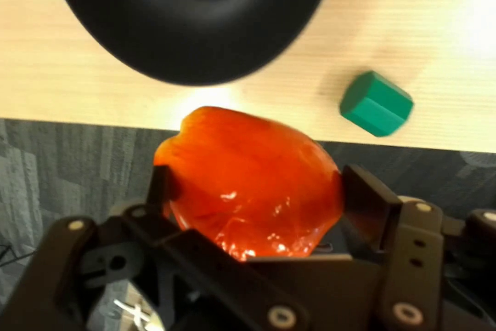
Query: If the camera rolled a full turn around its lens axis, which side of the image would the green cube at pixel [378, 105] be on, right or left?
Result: right
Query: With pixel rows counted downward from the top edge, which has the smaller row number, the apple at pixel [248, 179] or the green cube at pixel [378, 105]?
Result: the green cube
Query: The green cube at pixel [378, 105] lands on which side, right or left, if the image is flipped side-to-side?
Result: left
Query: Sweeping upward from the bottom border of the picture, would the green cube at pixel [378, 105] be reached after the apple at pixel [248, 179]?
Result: yes
